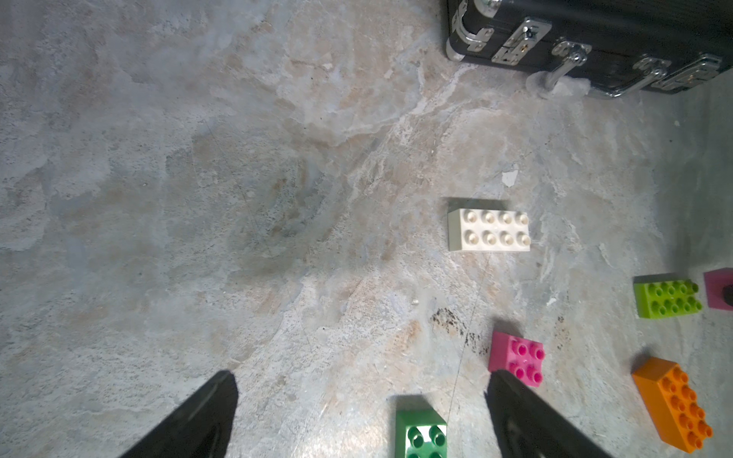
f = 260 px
Operator: Where is the black case near (634,28) left-right relative to the gripper fingers, and how far (centimeters)? Number only. Positive means right.
Robot: 22.5
Operator: Quick one: lateral offset from the jaws to the white brick near (488,234) (centimeters)? Number only. Use signs: + is right.
Robot: 10.1
Operator: How far must the end effector move forward until its tips are level with the white brick near (488,234) (centimeters)? Number only.
Robot: 12.1
Operator: by how far is the black case near (634,28) above or below the gripper axis in the wrist cam image
I need it in centimeters. Number only. Use signs: + is down.
Robot: -13.5
Operator: how far till the fingertips are even with the black case near (634,28)
I need it in centimeters. Number only.
Robot: 19.9
